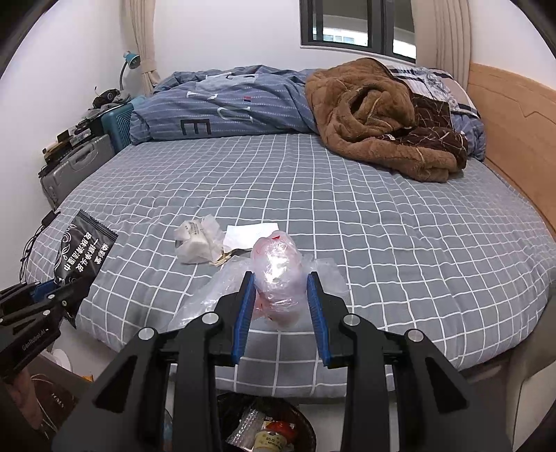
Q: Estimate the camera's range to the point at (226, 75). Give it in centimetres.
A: 89.2
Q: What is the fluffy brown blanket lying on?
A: The bed with the striped cover
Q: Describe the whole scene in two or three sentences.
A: A bed with a grey striped cover fills most of the view, with a blue-grey bundle of bedding and a fluffy brown blanket at its far end. Crumpled white and clear wrapping lies near the front edge of the bed, and dark gripper jaws reach in from the bottom and hold something pinkish in clear plastic. A dark open bin with some rubbish in it stands on the floor at the bottom of the view.
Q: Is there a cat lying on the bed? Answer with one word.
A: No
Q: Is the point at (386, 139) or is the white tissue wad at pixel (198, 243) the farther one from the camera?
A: point at (386, 139)
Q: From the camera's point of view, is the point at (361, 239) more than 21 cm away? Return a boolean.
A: True
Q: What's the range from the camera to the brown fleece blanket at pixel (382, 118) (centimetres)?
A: 64.6
